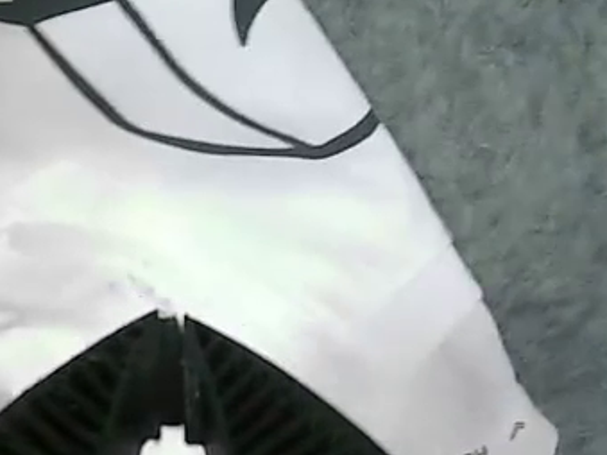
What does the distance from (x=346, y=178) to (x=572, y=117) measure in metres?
0.069

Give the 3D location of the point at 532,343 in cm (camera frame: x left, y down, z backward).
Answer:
(-6.7, 3.4, -24.5)

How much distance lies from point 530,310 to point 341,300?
62 mm

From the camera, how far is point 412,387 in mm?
220

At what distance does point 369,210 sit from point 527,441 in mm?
77

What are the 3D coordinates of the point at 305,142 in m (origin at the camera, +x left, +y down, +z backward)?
(0.000, -0.022, -0.209)

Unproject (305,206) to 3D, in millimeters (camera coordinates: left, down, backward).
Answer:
(0, -5, -211)

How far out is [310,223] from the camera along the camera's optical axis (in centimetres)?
21.2

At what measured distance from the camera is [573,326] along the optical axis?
9.76 inches

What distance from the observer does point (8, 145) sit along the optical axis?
0.191m

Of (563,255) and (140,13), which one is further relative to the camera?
(563,255)

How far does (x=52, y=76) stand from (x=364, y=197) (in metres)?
0.084

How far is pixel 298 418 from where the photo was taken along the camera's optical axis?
0.110 metres

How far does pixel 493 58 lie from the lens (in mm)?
224

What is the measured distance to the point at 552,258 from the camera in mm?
241

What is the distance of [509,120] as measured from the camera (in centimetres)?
22.9

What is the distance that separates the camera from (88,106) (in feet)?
0.636

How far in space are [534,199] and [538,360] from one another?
0.160 ft

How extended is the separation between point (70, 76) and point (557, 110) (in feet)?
0.434

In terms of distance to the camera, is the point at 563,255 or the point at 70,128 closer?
the point at 70,128
